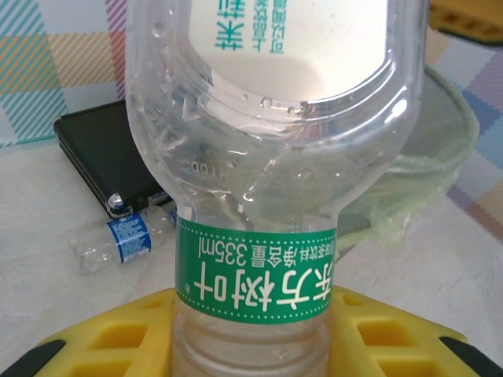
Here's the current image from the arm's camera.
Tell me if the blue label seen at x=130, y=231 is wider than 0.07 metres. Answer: no
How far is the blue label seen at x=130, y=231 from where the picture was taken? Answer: 39.0 centimetres
